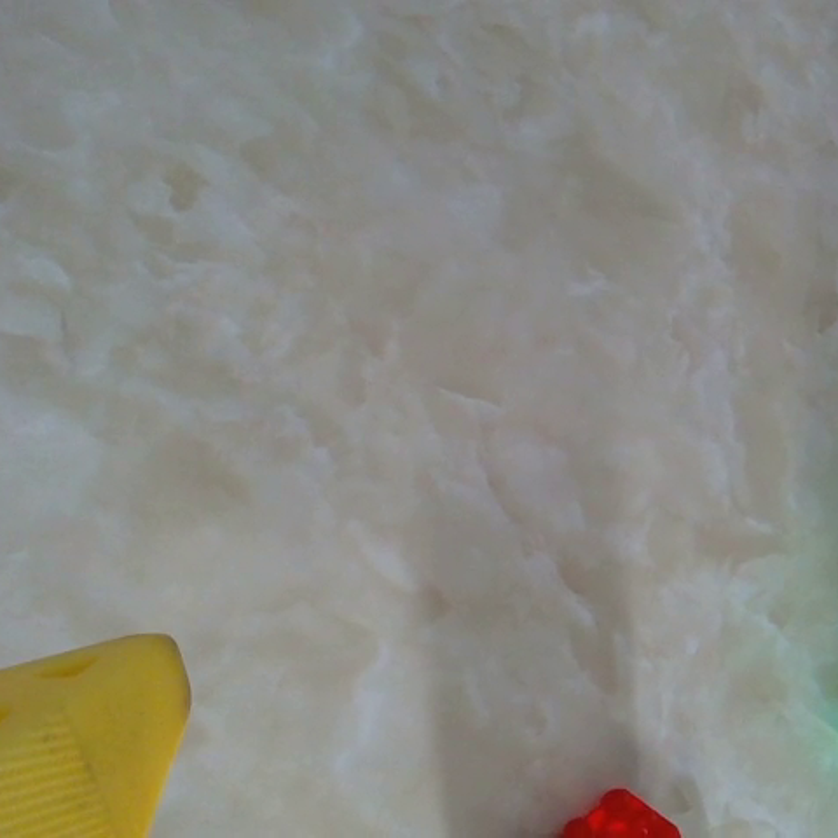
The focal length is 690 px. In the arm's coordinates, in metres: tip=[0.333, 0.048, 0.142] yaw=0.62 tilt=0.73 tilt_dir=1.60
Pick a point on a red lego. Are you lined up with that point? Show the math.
Red lego: pixel (620, 810)
Spot straight below the gripper: (337, 585)
Error right in the image: about 0.093 m
Error up in the image: about -0.075 m
Image right, in the arm's axes = (cos(yaw), sin(yaw)) = (cos(0.62), sin(0.62)) = (0.814, 0.581)
Image up, in the arm's axes = (-sin(yaw), cos(yaw)) = (-0.581, 0.814)
Move = error right * image right + error up * image up = 0.093 * (0.814, 0.581) + (-0.075) * (-0.581, 0.814) = (0.119, -0.007) m
Goal = tip + move = (0.333, 0.048) + (0.119, -0.007) = (0.452, 0.041) m
Distance to move = sqrt(0.119^2 + (-0.007)^2) = 0.119 m
Lined up (within 0.02 m)? 0.119 >= 0.02, so no
